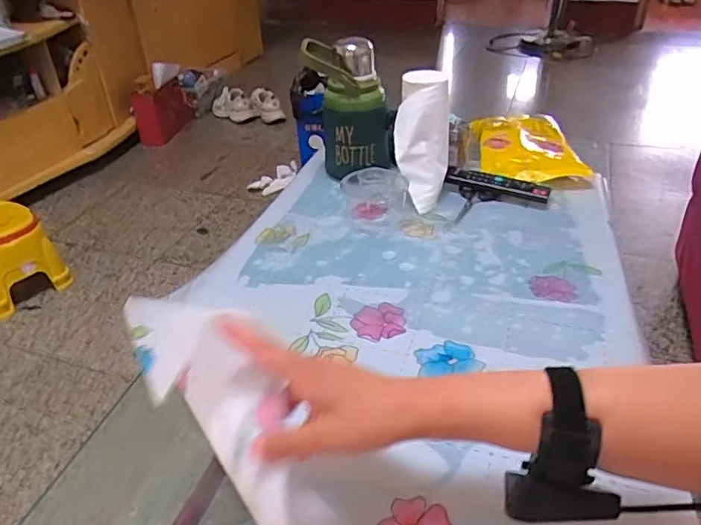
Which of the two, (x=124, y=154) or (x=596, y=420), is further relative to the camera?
(x=124, y=154)

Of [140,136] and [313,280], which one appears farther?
[140,136]

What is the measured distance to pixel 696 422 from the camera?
0.330 m

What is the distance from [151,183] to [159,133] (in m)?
0.317

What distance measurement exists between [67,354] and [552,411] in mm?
1163

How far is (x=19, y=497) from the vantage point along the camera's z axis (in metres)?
0.936

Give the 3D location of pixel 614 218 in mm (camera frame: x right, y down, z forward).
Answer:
(779, -129, 1613)

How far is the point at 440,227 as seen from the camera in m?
0.793

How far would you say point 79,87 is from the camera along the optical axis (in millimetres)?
1855

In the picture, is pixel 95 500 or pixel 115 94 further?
pixel 115 94

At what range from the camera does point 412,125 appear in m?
0.790

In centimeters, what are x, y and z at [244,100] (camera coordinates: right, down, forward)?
(-43.3, -66.5, 224.5)

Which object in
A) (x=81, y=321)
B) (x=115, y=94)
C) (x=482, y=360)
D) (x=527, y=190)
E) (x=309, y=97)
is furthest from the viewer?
(x=115, y=94)

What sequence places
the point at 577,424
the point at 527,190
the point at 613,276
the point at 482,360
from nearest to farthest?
the point at 577,424 < the point at 482,360 < the point at 613,276 < the point at 527,190

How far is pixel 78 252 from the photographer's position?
5.107 feet

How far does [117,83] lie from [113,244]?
727 millimetres

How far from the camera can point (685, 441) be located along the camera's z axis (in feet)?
1.087

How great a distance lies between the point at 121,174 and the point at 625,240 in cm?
165.3

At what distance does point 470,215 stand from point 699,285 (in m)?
0.416

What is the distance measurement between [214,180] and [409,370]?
1451mm

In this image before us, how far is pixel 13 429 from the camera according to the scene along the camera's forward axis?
1.060 metres

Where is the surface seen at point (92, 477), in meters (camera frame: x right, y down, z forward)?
(-0.451, 0.375, 0.955)

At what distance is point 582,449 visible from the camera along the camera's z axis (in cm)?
34.3
